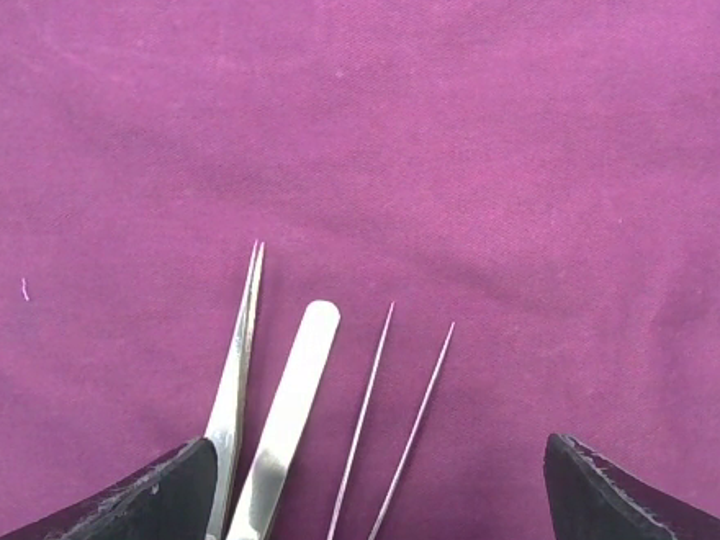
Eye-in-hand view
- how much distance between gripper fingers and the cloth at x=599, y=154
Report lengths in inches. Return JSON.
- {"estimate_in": 4.0}
